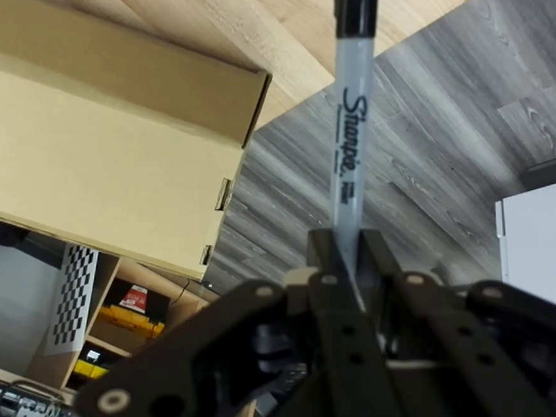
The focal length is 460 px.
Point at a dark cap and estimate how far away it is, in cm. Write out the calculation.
Position in the image: (353, 8)
Edge pixels: (334, 11), (376, 11)
Size in pixels = 376 - 334 = 42 px
Actual size ≈ 1.2 cm
Distance from the camera = focal length * actual size / size in pixels = 460 * 1.2 / 42 = 13.1 cm
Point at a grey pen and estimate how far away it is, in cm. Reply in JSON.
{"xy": [351, 143], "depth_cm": 14.8}
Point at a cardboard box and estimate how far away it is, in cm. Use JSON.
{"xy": [75, 125], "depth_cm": 35.5}
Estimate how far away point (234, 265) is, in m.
2.886
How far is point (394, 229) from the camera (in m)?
2.051
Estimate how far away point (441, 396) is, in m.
0.088
